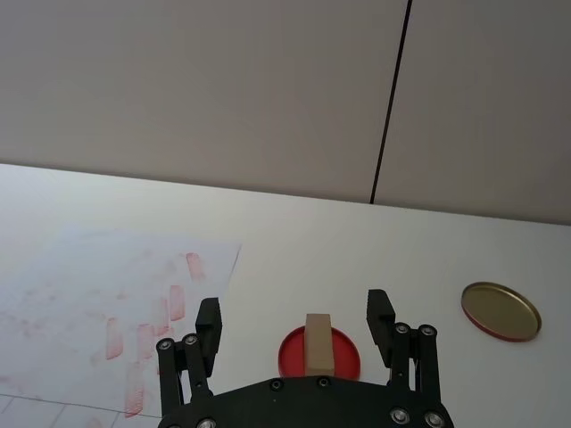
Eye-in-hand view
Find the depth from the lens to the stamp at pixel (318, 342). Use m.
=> Depth: 0.246 m.
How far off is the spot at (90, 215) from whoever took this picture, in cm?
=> Roughly 42.2 cm.
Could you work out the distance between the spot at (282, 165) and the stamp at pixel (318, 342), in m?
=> 0.260 m
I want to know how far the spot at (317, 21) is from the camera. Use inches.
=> Maybe 13.9 in.
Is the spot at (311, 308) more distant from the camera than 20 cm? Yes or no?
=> Yes
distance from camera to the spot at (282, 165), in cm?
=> Somewhere near 45.4 cm.
